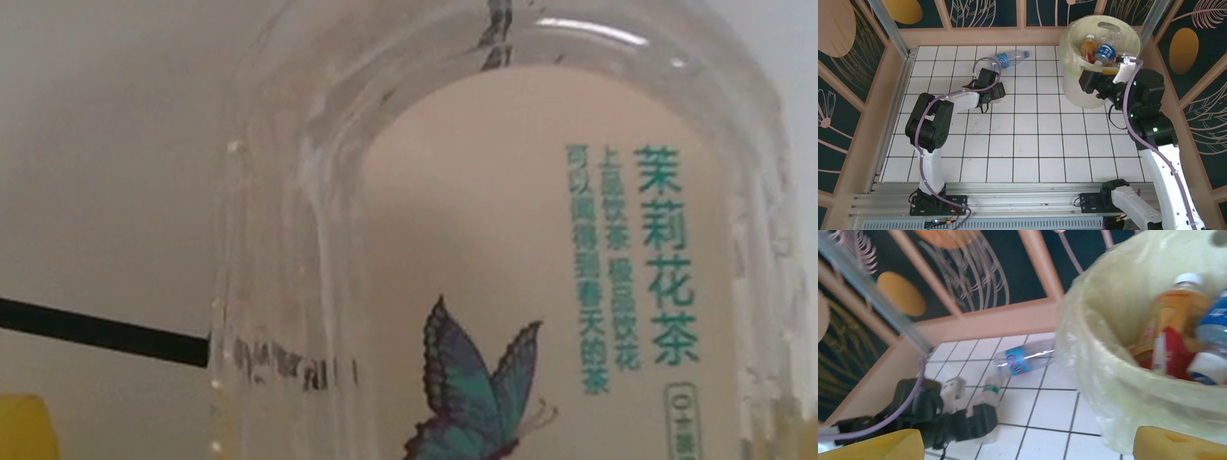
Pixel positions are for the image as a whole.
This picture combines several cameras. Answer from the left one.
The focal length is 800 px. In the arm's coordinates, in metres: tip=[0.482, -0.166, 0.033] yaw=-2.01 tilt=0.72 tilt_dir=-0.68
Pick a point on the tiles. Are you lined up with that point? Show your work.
Tiles: at (17, 63)
Going straight down, the gripper lands at: (407, 438)
Offset right in the image: about -0.054 m
Offset up in the image: about 0.051 m
Image right, in the arm's axes = (cos(yaw), sin(yaw)) = (cos(-2.01), sin(-2.01)) = (-0.425, -0.905)
Image up, in the arm's axes = (-sin(yaw), cos(yaw)) = (0.905, -0.425)
Move = offset right * image right + offset up * image up = -0.054 * (-0.425, -0.905) + 0.051 * (0.905, -0.425) = (0.069, 0.027) m
Goal = tip + move = (0.482, -0.166) + (0.069, 0.027) = (0.551, -0.139) m
Distance to move = sqrt(0.069^2 + 0.027^2) = 0.074 m
Lined up (within 0.02 m)? 0.074 >= 0.02, so no
